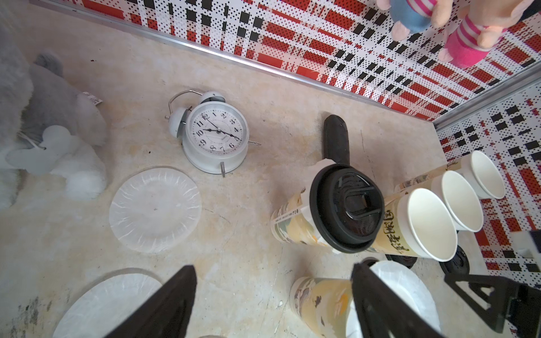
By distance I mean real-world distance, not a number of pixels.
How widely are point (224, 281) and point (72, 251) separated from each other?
199 mm

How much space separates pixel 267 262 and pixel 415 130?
631mm

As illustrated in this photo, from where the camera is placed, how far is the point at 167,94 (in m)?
0.36

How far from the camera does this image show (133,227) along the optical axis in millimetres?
271

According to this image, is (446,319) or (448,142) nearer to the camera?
(446,319)

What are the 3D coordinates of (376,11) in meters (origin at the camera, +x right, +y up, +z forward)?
(0.225, 0.317, 0.415)

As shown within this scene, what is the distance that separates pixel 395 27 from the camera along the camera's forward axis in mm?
347

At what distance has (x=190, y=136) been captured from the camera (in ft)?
0.97

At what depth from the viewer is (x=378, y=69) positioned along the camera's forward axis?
0.55 metres

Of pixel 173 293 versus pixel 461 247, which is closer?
pixel 173 293

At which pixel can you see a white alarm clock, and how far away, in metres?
[217, 137], 0.322 metres

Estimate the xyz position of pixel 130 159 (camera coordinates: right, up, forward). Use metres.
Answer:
(-0.227, 0.012, 0.302)

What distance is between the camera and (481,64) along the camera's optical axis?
527mm

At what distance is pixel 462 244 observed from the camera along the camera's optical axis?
0.52m

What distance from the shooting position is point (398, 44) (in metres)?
0.48

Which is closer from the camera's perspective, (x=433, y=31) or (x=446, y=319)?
(x=446, y=319)

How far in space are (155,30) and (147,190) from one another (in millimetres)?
357

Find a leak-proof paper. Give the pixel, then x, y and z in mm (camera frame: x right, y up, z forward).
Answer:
[404, 287], at (134, -115, 195)

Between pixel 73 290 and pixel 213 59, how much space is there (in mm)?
434
